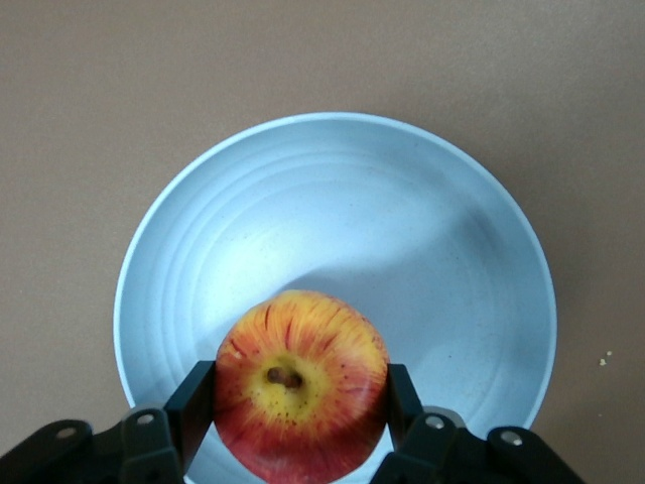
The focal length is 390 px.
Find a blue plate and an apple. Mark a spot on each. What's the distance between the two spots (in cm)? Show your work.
Blue plate: at (361, 209), depth ~ 18.9 cm
Apple: at (300, 412), depth ~ 13.1 cm
Offset across the image ~ 7.8 cm
Depth offset = 18.9 - 13.1 = 5.8 cm
Total distance = sqrt(offset across the image**2 + depth offset**2) = sqrt(7.8**2 + 5.8**2) = 9.7 cm
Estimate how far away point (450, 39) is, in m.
0.184
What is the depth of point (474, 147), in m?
0.190
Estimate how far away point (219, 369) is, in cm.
14.2
